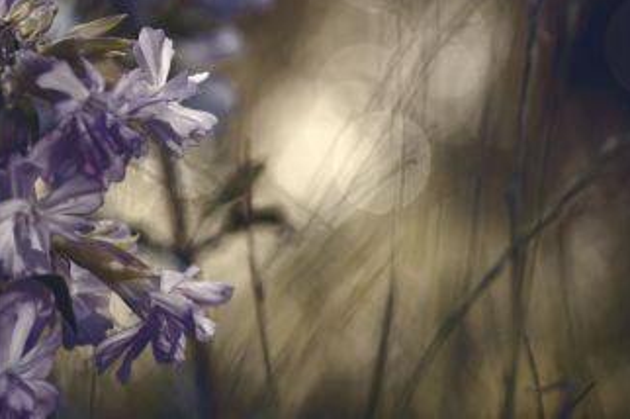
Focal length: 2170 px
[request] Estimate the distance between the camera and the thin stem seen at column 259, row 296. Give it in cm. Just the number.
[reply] 46.4
